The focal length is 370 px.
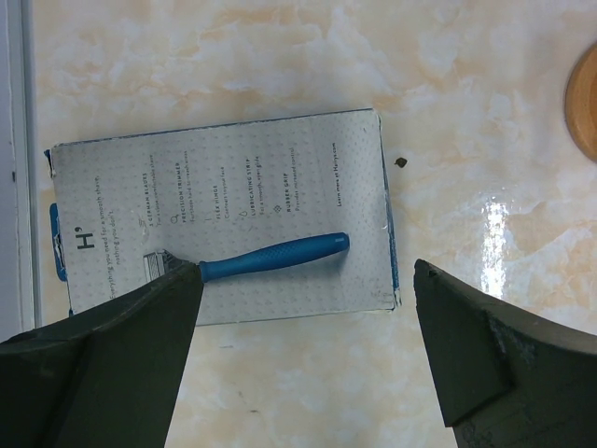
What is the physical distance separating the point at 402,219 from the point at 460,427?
0.478ft

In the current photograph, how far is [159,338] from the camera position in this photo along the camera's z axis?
109mm

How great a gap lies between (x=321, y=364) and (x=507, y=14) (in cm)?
25.1

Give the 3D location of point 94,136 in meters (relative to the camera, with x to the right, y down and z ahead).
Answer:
(-0.138, -0.058, 0.238)

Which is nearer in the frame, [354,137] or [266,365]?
[354,137]

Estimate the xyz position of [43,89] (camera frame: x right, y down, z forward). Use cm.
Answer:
(-17.1, -8.9, 23.7)

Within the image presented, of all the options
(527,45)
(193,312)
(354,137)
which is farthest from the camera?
(527,45)

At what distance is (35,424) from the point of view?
6.4 centimetres

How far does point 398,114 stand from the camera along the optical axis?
0.229 meters

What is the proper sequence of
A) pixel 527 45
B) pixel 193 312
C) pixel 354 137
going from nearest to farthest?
pixel 193 312 → pixel 354 137 → pixel 527 45

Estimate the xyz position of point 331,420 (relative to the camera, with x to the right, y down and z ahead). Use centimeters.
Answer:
(1.9, 13.2, 24.5)

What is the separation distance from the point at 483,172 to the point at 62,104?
27.7 centimetres

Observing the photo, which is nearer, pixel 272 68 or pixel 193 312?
pixel 193 312

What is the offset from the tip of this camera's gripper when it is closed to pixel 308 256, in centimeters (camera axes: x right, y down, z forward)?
(0.2, -0.2, 5.3)

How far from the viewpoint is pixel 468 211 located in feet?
0.758

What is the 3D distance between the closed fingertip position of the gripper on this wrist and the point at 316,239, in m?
0.054

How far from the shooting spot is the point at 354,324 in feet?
0.785

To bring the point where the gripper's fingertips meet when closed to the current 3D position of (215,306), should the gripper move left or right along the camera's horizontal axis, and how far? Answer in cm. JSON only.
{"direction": "left", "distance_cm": 5.2}

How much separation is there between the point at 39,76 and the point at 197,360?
21.5cm

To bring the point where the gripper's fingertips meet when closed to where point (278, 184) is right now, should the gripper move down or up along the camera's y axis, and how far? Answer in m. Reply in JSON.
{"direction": "up", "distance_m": 0.041}

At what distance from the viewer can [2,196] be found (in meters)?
0.280

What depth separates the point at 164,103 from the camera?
0.235 meters

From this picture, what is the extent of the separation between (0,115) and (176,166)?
18.7cm

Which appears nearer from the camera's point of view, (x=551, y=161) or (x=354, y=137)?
(x=354, y=137)

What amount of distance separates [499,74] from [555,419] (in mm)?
220

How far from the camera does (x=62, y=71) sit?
0.774 feet

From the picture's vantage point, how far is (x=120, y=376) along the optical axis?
3.44 inches
